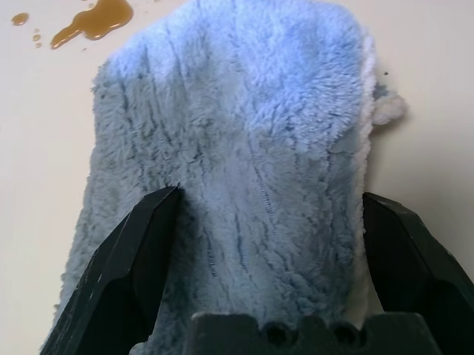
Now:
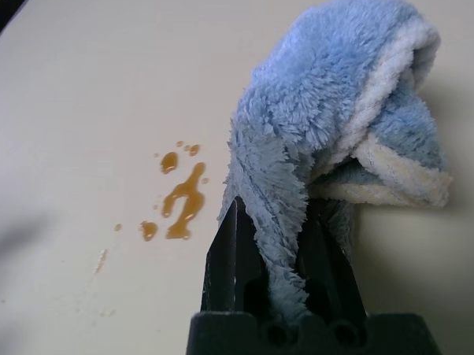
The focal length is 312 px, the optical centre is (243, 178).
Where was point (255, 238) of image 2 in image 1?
moved
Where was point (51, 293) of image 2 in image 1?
out of view
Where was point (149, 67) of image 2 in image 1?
out of view
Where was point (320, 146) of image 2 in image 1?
moved
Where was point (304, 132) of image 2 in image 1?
moved
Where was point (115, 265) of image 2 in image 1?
out of view
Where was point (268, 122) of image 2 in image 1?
moved
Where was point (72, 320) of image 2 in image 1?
out of view
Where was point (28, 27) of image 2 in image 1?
out of view
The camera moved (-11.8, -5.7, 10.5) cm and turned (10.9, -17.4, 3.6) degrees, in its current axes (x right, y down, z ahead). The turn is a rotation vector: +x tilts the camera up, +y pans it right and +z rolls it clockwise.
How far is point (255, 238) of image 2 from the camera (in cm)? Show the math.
In image 1: it moved, so can't triangulate
Estimated depth ≈ 9.1 cm
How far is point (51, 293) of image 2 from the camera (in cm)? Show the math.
In image 1: out of view, so can't triangulate
Estimated depth ≈ 19.0 cm
